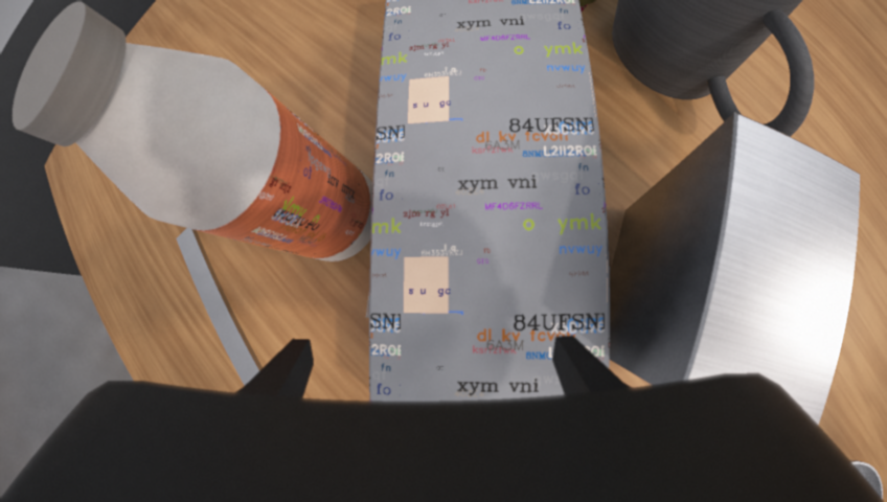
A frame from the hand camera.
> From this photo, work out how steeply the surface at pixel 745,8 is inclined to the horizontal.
88°
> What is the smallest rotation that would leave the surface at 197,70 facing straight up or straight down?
69°
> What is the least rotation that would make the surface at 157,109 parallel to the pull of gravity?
21°
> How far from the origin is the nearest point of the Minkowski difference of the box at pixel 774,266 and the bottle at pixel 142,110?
11.4 cm
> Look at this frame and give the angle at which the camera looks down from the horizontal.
78°
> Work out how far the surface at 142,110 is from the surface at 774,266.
14.3 cm
